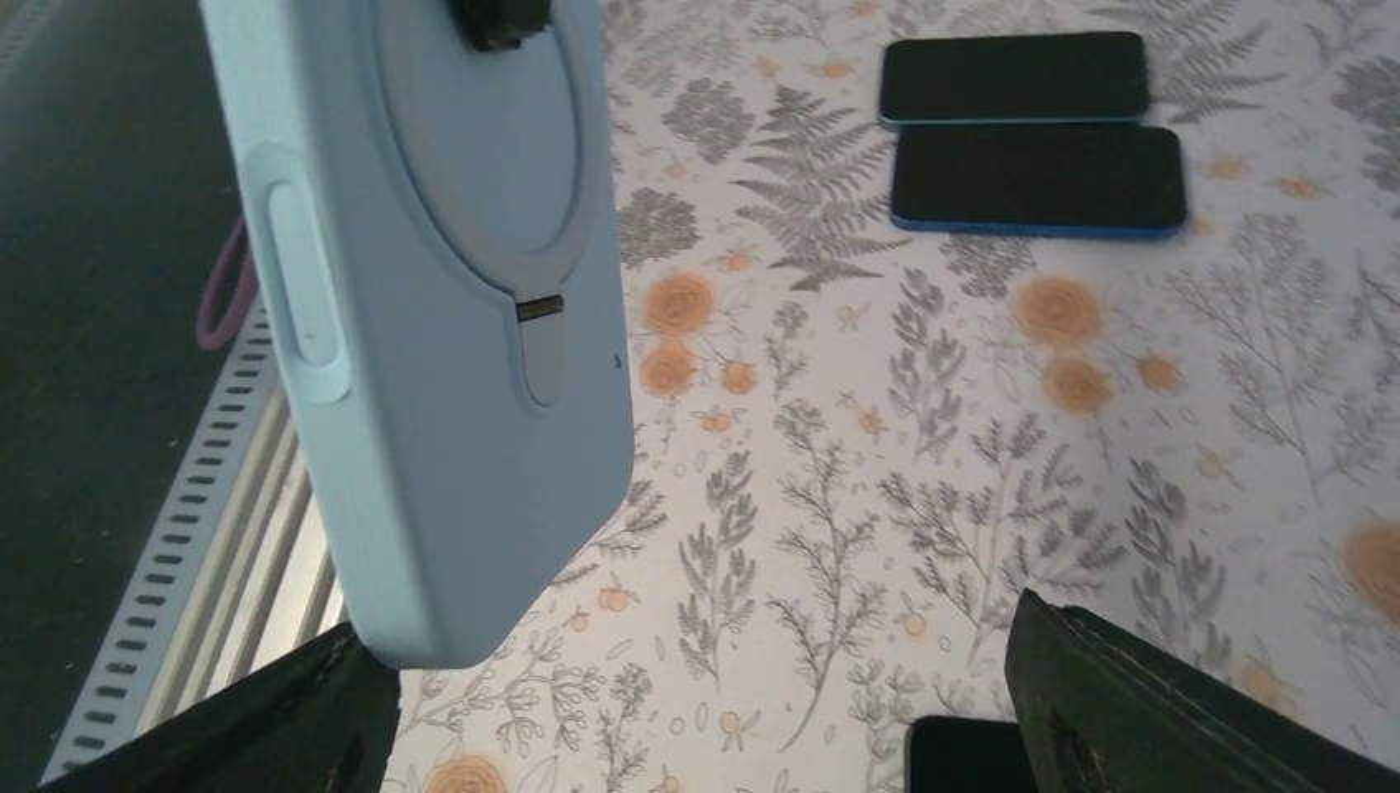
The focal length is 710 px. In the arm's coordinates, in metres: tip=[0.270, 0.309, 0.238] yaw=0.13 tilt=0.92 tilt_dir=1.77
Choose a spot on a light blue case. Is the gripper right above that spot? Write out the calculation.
Light blue case: pixel (425, 177)
Spot straight below the gripper: (778, 727)
Gap right in the image ≈ -0.030 m
Gap up in the image ≈ 0.048 m
Image right, in the arm's axes = (cos(yaw), sin(yaw)) = (cos(0.13), sin(0.13)) = (0.992, 0.130)
Image up, in the arm's axes = (-sin(yaw), cos(yaw)) = (-0.130, 0.992)
Move = gap right × image right + gap up × image up = -0.030 × (0.992, 0.130) + 0.048 × (-0.130, 0.992) = (-0.036, 0.044) m
Goal = tip + move = (0.270, 0.309) + (-0.036, 0.044) = (0.234, 0.353) m
Length of the move = √((-0.036)² + 0.044²) = 0.057 m
Lined up (within 0.02 m)? 0.057 ≥ 0.02, so no
